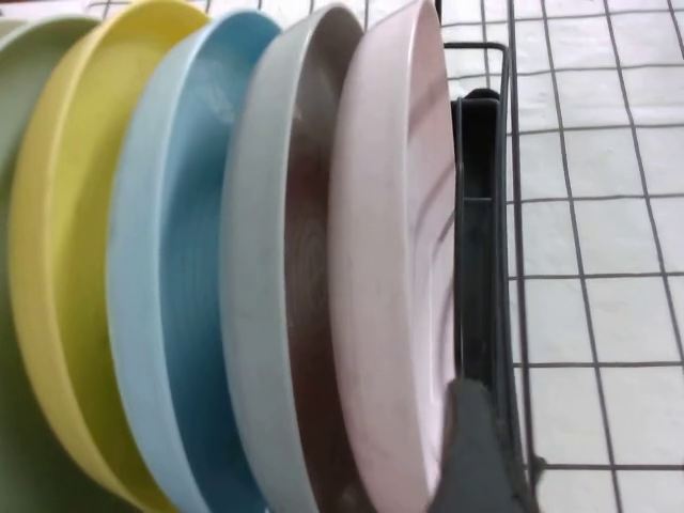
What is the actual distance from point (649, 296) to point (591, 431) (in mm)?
89

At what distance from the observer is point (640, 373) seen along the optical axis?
0.35m

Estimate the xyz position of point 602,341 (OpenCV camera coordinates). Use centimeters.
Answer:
(14.1, 4.3, 35.9)

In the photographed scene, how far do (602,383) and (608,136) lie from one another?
0.577 feet

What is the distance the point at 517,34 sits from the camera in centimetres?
50.2

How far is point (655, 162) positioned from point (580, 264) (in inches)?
3.63

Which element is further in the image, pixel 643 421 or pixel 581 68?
pixel 581 68

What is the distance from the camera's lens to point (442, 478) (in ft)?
0.27

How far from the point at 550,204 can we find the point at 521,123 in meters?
0.07

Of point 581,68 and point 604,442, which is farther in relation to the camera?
point 581,68

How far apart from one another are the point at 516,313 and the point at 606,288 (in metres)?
0.05

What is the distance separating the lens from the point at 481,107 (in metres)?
0.43

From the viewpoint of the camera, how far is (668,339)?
35.3 centimetres

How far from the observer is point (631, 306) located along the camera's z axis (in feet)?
1.21

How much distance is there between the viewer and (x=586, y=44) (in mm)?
485

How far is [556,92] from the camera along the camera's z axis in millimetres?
461

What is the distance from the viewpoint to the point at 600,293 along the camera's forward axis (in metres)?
0.38

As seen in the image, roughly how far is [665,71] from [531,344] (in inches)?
9.52

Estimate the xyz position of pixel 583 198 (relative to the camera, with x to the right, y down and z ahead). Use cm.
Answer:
(14.9, -4.0, 40.9)

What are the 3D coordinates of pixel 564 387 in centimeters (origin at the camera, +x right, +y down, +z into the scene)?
(11.7, 6.6, 34.8)
